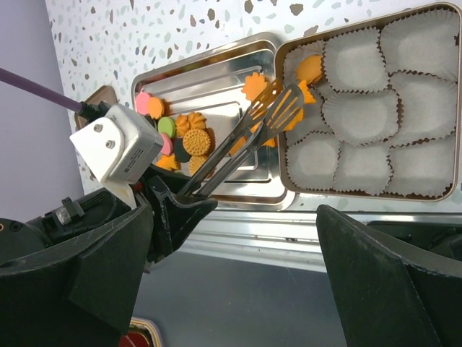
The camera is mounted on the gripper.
xyz of the orange cookie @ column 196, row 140 relative to the camera, in mm, axes x forward, y right, z up. (488, -69, 64)
